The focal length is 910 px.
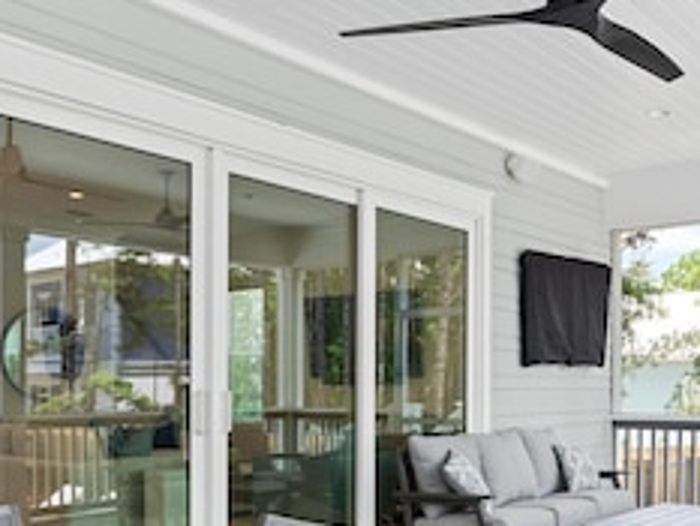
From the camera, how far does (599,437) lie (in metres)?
7.42

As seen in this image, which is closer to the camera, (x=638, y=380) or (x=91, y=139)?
(x=91, y=139)

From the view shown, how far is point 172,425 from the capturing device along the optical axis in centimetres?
431

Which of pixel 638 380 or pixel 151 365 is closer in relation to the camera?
pixel 151 365

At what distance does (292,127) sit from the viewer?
5.03 meters

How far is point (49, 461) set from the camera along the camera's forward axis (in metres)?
3.86

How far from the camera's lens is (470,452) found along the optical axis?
18.0 feet

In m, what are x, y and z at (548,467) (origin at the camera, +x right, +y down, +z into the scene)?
(1.37, 1.40, 5.97)

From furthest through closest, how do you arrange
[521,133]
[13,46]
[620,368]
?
[620,368] > [521,133] > [13,46]

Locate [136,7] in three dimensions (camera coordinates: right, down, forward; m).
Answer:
(-0.93, -1.10, 4.34)

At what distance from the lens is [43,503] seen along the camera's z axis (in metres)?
3.83

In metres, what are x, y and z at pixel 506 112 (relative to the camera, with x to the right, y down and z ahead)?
(1.03, -0.94, 6.01)

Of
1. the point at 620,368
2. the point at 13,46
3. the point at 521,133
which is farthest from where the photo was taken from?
the point at 620,368

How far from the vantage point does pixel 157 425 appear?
168 inches

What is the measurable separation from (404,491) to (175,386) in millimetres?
1645

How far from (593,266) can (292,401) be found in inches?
135

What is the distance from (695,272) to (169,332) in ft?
15.8

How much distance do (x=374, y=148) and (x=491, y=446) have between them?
6.49 ft

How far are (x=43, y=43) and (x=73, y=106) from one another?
26cm

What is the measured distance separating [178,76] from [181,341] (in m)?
1.23

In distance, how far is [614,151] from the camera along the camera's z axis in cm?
691

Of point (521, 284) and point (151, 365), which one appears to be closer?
point (151, 365)

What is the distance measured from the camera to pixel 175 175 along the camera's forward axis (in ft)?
14.6
